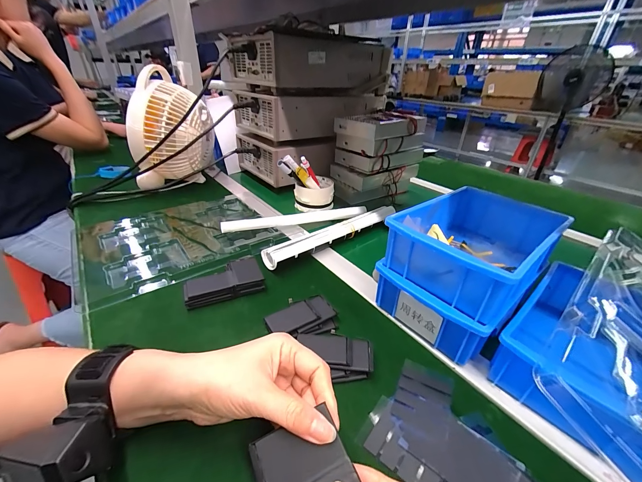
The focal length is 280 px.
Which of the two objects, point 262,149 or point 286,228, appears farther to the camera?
point 262,149

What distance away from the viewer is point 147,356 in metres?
0.221

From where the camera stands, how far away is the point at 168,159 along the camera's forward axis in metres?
0.607

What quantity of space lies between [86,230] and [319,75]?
55.2 cm

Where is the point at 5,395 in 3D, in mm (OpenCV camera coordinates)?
(-238, 117, 211)

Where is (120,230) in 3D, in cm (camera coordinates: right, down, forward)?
(-35.9, -1.8, 50.1)

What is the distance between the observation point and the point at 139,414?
0.209 metres

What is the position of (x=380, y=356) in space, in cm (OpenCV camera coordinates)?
(6.5, 12.5, 30.4)

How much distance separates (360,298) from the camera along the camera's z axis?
38.3 cm

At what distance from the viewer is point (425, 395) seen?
26.8 cm

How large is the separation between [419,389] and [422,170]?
0.775 m

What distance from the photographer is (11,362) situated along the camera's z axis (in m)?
0.234

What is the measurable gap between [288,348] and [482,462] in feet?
0.580

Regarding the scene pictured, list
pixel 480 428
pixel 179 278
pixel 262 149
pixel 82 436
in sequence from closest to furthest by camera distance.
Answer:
pixel 82 436 < pixel 480 428 < pixel 179 278 < pixel 262 149

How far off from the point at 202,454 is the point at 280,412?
3.91 inches

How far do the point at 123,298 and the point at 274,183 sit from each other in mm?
414

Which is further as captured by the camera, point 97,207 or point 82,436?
point 97,207

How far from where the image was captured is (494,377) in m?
0.277

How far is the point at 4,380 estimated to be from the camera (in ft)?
0.713

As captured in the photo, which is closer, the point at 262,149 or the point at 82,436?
the point at 82,436

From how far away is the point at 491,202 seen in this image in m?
0.400

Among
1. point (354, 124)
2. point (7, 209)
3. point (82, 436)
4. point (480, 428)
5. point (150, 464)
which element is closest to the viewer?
point (82, 436)

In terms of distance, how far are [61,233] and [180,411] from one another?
99.6 centimetres
